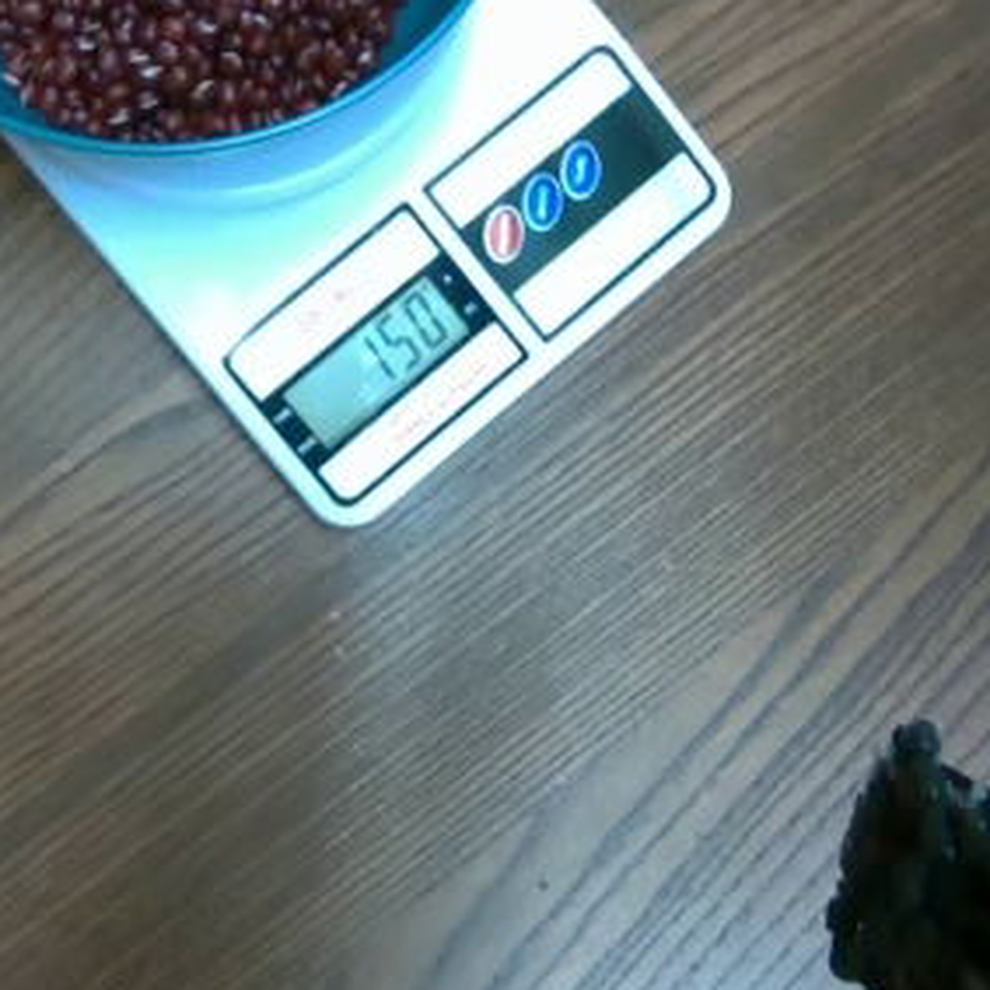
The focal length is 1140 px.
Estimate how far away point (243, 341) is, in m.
0.310
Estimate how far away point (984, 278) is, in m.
0.341
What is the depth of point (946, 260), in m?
0.341
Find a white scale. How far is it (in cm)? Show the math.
Location: (383, 260)
Edge pixels: (176, 340), (591, 2)
Size in the image = sqrt((591 - 176)**2 + (340 - 2)**2) = 535 px
Real size ~ 15.1 cm
Distance = focal length * real size / size in the image = 1140 * 15.1 / 535 = 32.2 cm
